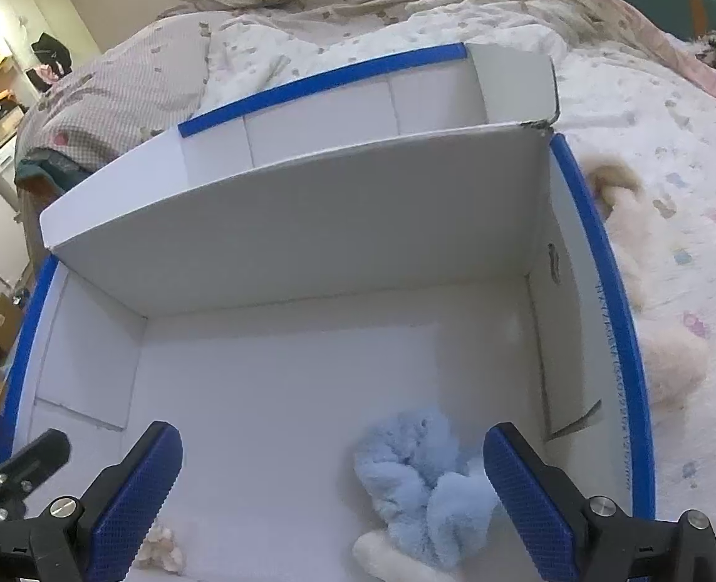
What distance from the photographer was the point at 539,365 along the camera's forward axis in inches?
8.31

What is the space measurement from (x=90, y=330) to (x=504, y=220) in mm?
307

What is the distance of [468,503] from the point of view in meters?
0.14

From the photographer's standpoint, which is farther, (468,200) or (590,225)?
(468,200)

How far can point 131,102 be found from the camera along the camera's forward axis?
19.71 inches

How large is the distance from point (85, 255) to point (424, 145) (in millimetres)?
240

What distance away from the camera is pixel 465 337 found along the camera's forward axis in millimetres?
234

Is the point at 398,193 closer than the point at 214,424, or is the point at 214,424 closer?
the point at 398,193

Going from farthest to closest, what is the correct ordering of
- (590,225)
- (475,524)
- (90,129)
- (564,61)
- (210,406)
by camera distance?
1. (564,61)
2. (90,129)
3. (210,406)
4. (475,524)
5. (590,225)

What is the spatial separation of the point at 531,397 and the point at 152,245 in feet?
0.83

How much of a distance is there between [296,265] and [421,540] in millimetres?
176

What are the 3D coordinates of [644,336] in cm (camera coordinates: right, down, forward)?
(16.0, 2.2, 17.0)

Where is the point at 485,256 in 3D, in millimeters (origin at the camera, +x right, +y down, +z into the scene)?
(78, -22, 227)

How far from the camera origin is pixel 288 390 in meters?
0.25

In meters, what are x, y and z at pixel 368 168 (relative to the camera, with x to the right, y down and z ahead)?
(0.005, -0.058, 0.175)

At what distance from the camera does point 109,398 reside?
26.1 cm

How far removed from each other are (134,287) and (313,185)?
0.607ft

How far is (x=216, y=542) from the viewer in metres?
0.20

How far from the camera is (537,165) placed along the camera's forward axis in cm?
16.1

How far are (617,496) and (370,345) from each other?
0.590 ft

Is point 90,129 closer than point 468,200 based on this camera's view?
No

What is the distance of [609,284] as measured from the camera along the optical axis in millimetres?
109

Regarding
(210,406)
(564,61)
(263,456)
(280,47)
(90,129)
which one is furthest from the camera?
(280,47)
